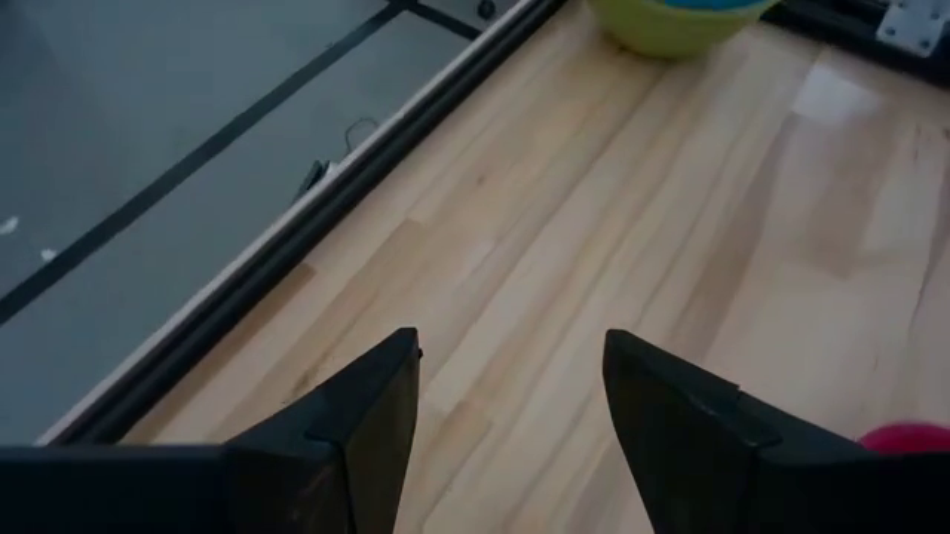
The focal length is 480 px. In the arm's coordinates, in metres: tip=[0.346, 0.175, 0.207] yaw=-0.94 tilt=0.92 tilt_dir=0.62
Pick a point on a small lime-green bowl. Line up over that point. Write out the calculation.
Small lime-green bowl: at (668, 31)
Going straight down, the gripper lands at: (491, 493)
Error right in the picture: about 0.157 m
Error up in the picture: about 0.358 m
Picture right, in the arm's axes = (cos(yaw), sin(yaw)) = (cos(-0.94), sin(-0.94)) = (0.590, -0.808)
Picture up, in the arm's axes = (-sin(yaw), cos(yaw)) = (0.808, 0.590)
Move = error right * picture right + error up * picture up = 0.157 * (0.590, -0.808) + 0.358 * (0.808, 0.590) = (0.382, 0.084) m
New position = tip + move = (0.346, 0.175) + (0.382, 0.084) = (0.728, 0.259) m
Length of the move = sqrt(0.382^2 + 0.084^2) = 0.391 m
Lined up to begin with (within 0.02 m)? 0.391 >= 0.02, so no
